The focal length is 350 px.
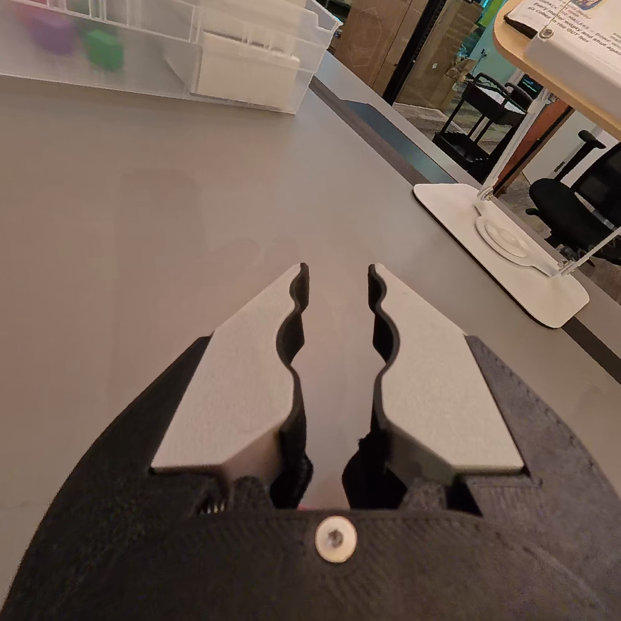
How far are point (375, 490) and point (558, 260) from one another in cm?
44.9

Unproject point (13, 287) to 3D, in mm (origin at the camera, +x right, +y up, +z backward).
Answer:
(-135, 12, -172)

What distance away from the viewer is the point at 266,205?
28.1 centimetres

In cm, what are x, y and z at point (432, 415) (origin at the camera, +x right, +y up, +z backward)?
(2.6, -2.2, -7.1)

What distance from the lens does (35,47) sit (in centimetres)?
25.3

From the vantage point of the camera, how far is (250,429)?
0.071 meters

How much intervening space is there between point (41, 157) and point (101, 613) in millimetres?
263

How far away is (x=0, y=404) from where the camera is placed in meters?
0.143

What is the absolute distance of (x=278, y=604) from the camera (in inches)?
1.77

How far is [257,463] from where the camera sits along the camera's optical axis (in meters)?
0.069

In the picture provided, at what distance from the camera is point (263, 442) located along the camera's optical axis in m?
0.069

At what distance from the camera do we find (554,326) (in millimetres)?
325

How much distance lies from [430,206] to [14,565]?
1.341 feet

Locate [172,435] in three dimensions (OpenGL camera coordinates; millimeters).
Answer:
(-26, -24, -71)

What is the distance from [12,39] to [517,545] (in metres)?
0.369

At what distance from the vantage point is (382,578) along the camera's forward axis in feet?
0.151

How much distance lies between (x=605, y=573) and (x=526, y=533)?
10mm
